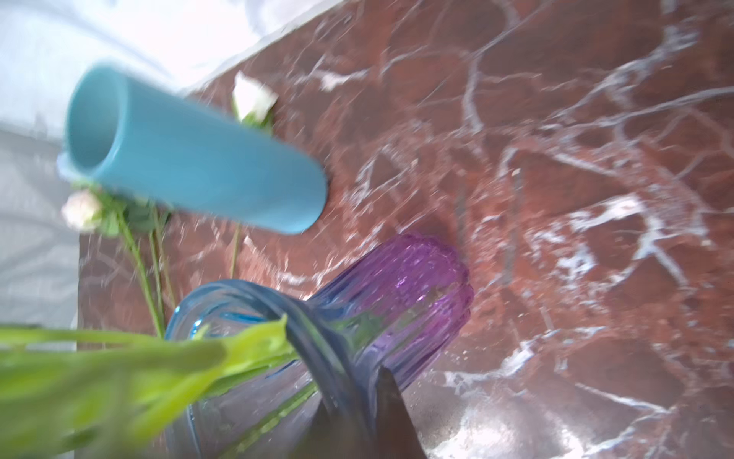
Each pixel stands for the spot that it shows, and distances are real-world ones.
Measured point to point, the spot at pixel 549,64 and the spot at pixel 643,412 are 29.6 centimeters apart.
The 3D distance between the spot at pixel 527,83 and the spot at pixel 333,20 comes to 26.6 centimeters.
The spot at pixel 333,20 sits 36.1 centimeters from the camera.
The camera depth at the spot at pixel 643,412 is 20.7 centimeters.
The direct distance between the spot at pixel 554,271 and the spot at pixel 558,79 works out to 17.3 centimeters.
